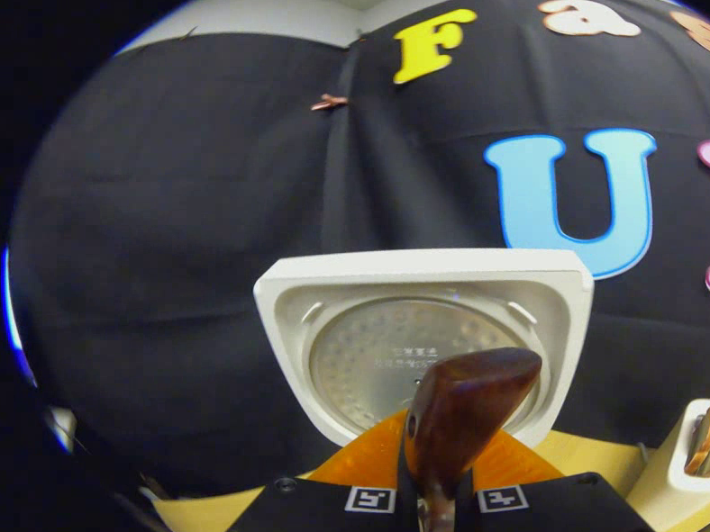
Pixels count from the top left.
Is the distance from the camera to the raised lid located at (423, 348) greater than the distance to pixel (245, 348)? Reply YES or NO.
NO
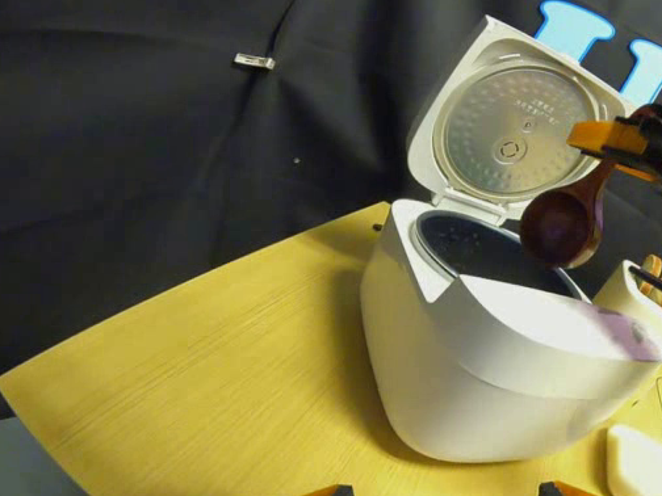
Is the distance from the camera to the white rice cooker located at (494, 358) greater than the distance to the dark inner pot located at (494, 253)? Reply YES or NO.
NO
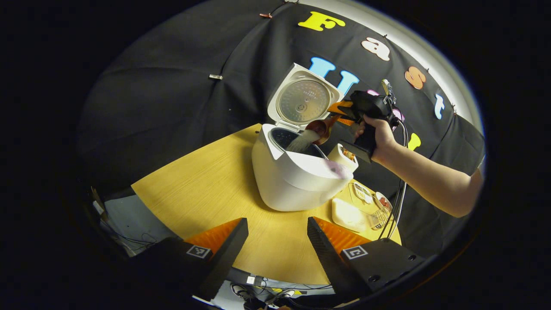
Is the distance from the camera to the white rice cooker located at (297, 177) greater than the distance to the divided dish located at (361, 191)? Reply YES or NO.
NO
